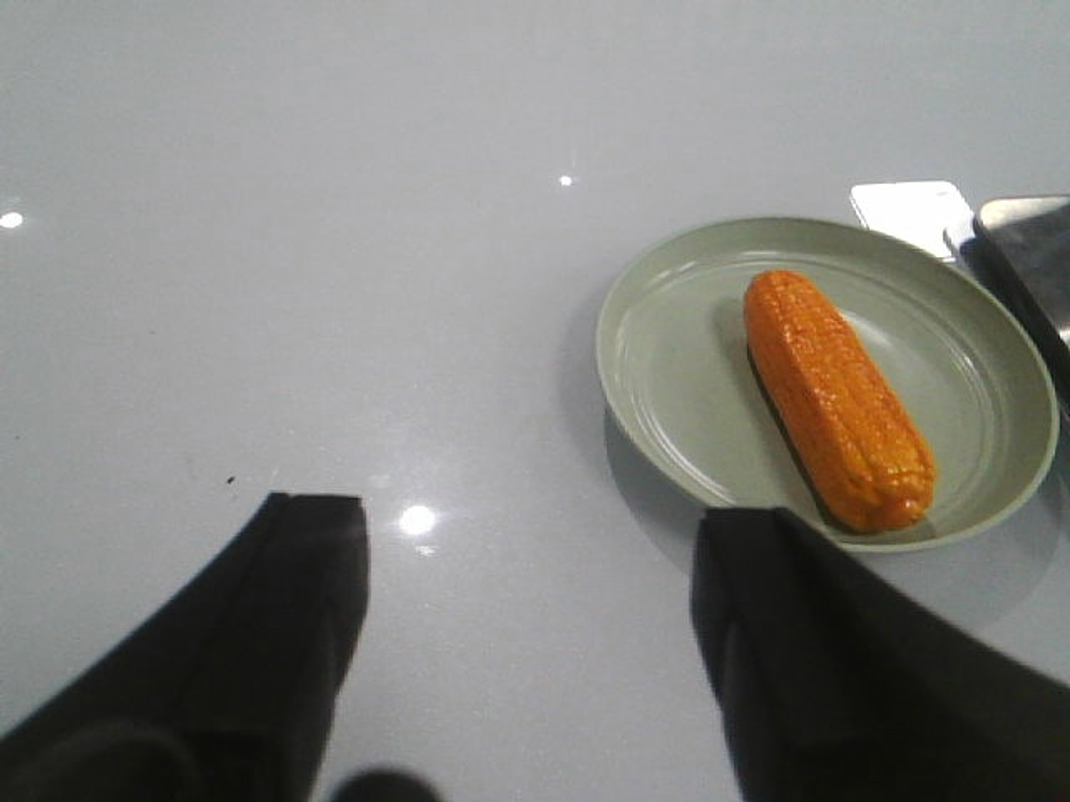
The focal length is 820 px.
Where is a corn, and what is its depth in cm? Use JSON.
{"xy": [863, 455], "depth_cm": 31.1}
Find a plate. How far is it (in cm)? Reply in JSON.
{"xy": [972, 380], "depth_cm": 38.0}
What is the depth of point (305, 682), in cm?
8.1
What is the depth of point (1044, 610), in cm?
31.8
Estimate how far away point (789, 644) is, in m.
0.086
